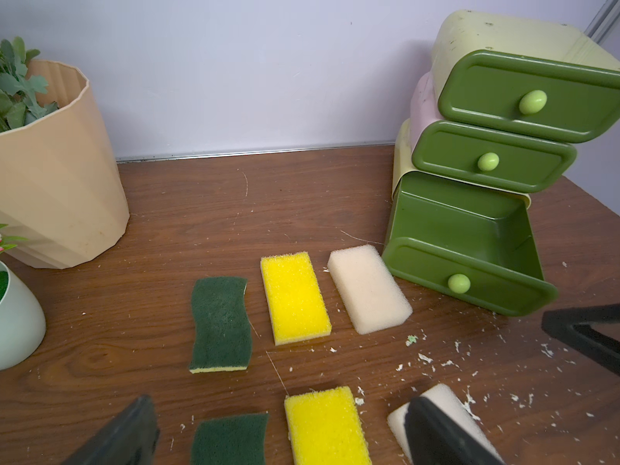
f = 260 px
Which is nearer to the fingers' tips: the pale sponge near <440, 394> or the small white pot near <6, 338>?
the pale sponge
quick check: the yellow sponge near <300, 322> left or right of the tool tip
right
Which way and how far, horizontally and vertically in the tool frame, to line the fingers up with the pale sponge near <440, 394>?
16.7 centimetres right and 15.7 centimetres down
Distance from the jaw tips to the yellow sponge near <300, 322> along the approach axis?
roughly 18.5 centimetres
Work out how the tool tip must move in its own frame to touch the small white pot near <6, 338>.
26.9 centimetres left, 9.8 centimetres down and 13.1 centimetres forward
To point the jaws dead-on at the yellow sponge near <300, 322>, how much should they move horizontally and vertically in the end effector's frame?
2.7 centimetres right and 12.7 centimetres down
